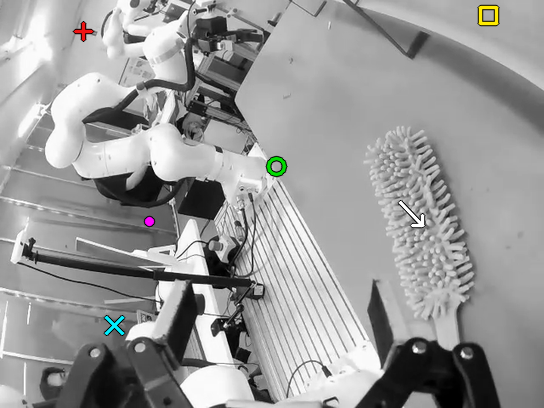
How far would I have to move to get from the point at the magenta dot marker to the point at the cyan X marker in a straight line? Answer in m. 1.87 meters.
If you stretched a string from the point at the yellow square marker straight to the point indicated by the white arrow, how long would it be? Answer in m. 0.28 meters.
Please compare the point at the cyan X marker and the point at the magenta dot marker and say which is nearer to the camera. The point at the cyan X marker.
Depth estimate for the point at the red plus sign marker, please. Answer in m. 4.40 meters.
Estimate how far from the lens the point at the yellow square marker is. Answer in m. 0.21 meters.
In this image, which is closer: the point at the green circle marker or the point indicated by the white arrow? The point indicated by the white arrow.
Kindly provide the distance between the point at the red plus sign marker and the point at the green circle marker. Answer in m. 6.09 meters.
